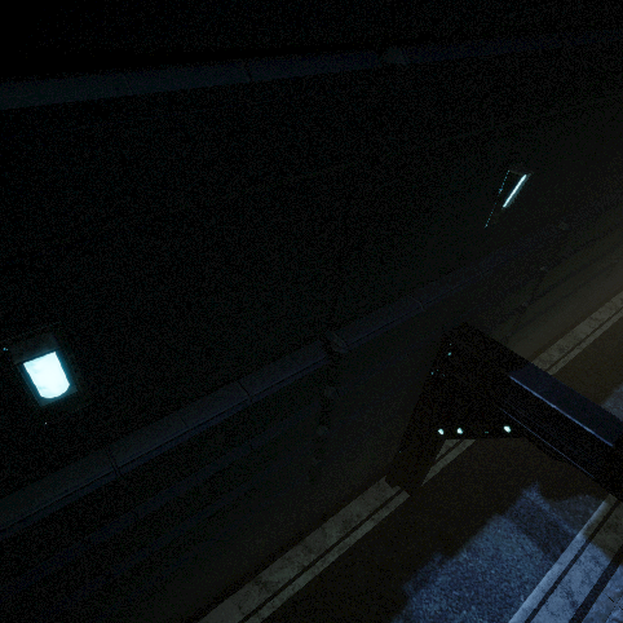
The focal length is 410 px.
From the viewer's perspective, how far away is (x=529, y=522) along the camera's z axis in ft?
32.7

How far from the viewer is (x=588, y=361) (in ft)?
47.7

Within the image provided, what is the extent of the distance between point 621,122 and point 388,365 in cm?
590

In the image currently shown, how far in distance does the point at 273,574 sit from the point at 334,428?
4.17m

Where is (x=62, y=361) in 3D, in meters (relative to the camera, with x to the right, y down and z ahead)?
(-1.81, 0.37, 2.85)

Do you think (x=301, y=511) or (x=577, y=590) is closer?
(x=301, y=511)

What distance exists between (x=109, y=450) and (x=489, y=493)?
9599mm

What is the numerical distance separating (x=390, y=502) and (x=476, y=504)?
80.4 inches

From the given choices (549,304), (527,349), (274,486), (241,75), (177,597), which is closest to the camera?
(241,75)

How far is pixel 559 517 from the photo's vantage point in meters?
10.1

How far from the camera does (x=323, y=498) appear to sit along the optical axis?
8838mm

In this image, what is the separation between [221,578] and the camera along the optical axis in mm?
7594

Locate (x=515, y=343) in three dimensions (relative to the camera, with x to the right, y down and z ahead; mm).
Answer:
(5125, 838, 11024)

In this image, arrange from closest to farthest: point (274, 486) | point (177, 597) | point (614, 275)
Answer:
point (274, 486) → point (177, 597) → point (614, 275)

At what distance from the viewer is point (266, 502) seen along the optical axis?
650 cm

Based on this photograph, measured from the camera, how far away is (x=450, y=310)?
6878 millimetres

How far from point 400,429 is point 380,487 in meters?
1.74

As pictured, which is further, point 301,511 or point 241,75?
point 301,511

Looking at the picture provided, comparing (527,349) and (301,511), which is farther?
(527,349)

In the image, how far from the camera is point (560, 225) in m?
8.67

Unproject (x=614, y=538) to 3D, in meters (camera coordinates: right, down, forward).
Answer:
(6.83, 5.18, 9.93)

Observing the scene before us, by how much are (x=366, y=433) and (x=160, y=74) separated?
679 centimetres

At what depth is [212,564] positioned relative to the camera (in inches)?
273
